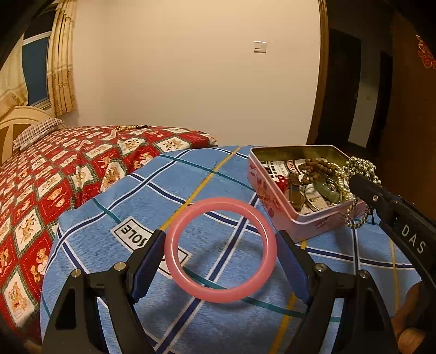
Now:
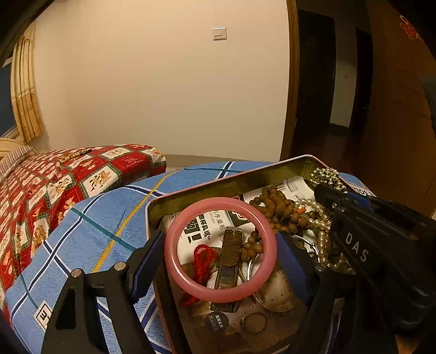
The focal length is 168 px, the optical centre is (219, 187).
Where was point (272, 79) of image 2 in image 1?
[301, 93]
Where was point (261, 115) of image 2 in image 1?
[288, 124]
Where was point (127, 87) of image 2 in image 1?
[168, 80]
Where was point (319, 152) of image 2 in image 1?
hidden
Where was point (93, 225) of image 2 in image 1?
[190, 164]
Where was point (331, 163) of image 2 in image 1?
hidden
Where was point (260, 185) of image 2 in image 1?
[302, 157]
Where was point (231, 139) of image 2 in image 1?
[259, 142]
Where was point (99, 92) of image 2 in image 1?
[139, 81]
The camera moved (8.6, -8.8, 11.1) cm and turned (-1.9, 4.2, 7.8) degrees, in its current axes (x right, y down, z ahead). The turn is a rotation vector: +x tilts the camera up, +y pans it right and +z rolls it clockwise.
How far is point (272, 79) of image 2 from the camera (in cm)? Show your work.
Same point in image 1: (301, 93)
Lens distortion: too large to triangulate
Estimated depth ≈ 87.4 cm
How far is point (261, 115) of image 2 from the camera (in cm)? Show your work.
Same point in image 1: (288, 124)
Lens distortion: too large to triangulate
Estimated depth ≈ 105.0 cm
